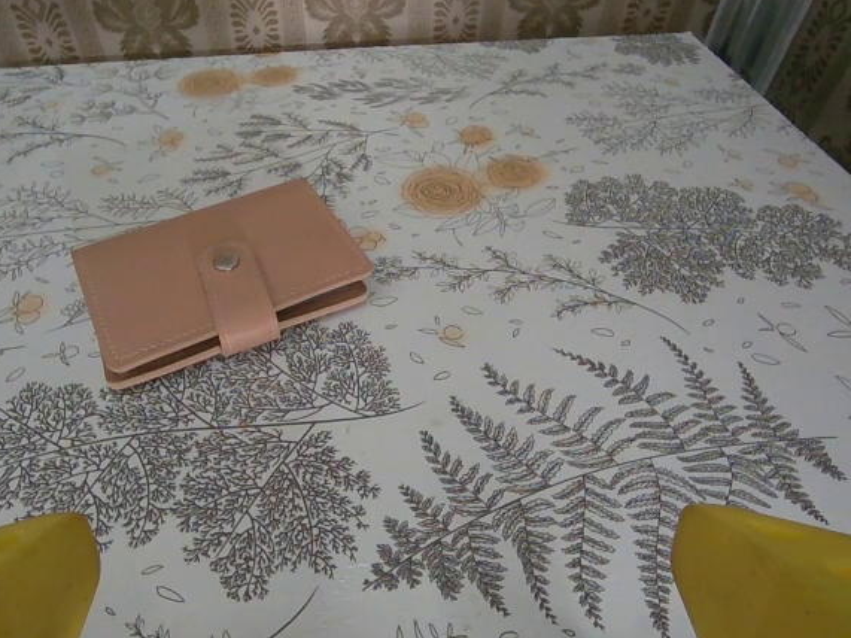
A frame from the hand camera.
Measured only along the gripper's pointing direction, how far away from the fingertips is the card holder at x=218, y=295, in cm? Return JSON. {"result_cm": 13}
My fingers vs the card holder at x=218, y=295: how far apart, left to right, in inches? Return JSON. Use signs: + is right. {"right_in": -2}
